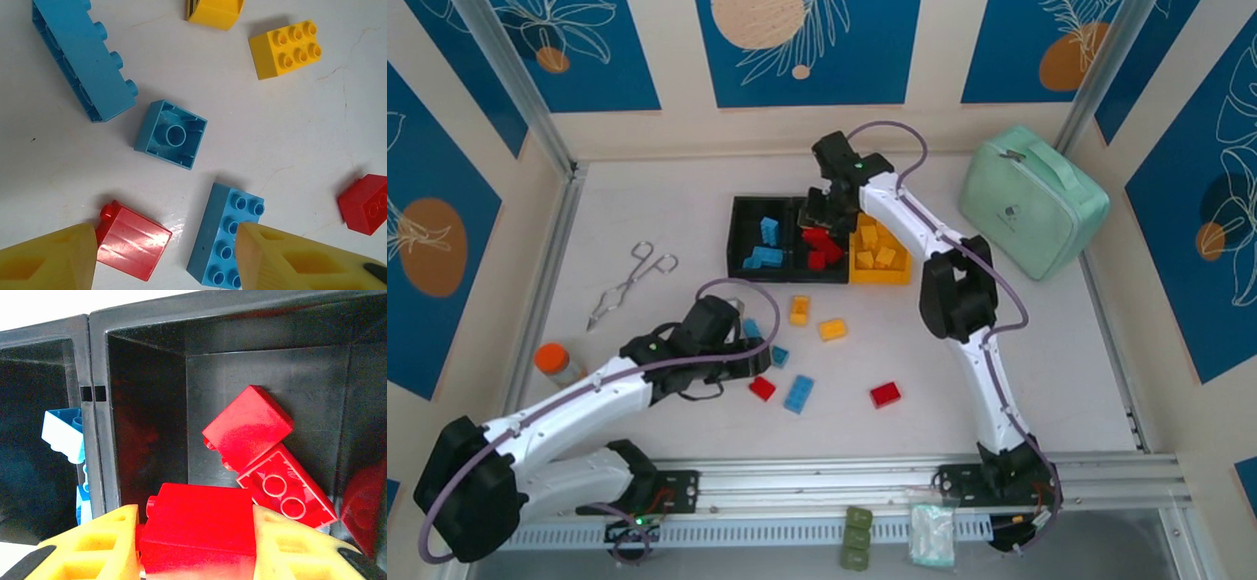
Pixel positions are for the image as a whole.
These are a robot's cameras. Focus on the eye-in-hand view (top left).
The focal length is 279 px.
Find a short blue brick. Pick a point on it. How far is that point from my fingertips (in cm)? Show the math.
Where the fingertips would meet: pixel (165, 237), depth ≈ 9.4 cm
Short blue brick: pixel (226, 244), depth ≈ 17.5 cm
Ahead = object depth − fingertip depth = 17.5 − 9.4 = 8.1 cm
Right of the fingertips ≈ 3.9 cm
Down from the fingertips ≈ 3.5 cm
Total distance = √(ahead² + right² + down²) = √(8.1² + 3.9² + 3.5²) = 9.6 cm
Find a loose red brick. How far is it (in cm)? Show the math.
Position in the image: (134, 239)
Edges: (97, 226), (159, 258)
Apparent span = √((159 − 97)² + (258 − 226)²) = 70 px
Real span ≈ 4.1 cm
Distance = focal length × real span / apparent span = 279 × 4.1 / 70 = 16.3 cm
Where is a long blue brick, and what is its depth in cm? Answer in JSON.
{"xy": [83, 64], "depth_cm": 12.8}
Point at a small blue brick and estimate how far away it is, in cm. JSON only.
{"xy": [170, 134], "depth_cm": 16.5}
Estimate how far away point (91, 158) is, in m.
0.161
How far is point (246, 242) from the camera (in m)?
0.083
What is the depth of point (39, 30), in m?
0.144
